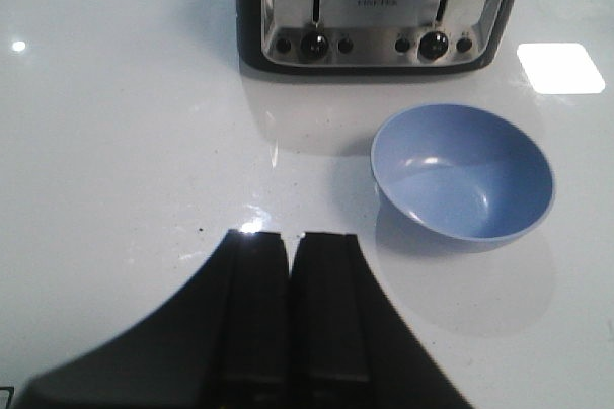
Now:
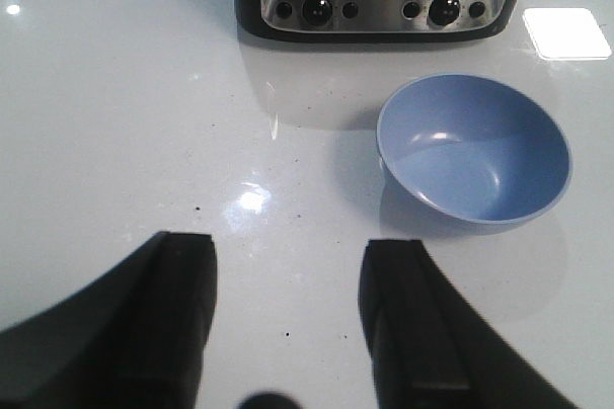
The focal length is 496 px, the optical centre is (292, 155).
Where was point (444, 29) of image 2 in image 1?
[434, 63]
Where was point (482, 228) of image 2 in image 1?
[472, 245]
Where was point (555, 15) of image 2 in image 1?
[539, 50]
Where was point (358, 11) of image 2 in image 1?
[352, 47]
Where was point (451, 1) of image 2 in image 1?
[439, 37]
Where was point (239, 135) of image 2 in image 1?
[241, 161]
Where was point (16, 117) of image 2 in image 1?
[29, 145]
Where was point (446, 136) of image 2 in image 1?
[437, 161]
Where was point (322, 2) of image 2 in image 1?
[319, 39]
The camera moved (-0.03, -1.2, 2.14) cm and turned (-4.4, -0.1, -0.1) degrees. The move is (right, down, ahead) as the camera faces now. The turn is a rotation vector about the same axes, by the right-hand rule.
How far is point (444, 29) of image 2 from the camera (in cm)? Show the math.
Same point in image 1: (434, 63)
Lens distortion: small
With the camera's turn undone = (434, 63) rotated by (4.4, 0.1, 0.1) degrees = (438, 23)
Shift in x = 438 - 444 = -6 px, too small to triangulate
Depth by eye ≈ 46.2 cm
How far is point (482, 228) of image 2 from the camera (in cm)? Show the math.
Same point in image 1: (472, 245)
Lens distortion: small
With the camera's turn undone = (472, 245) rotated by (4.4, 0.1, 0.1) degrees = (471, 206)
Shift in y = 206 - 228 = -22 px
Pixels from centre = 206 - 155 = 51 px
Depth = (focal length · move down - pixels from centre · move ahead) / shift = (496 · (-1.2) - 51 · 2.14) / (-22) = (-595.2 - 109.14) / (-22) = -704.34 / (-22) = 32.0 cm
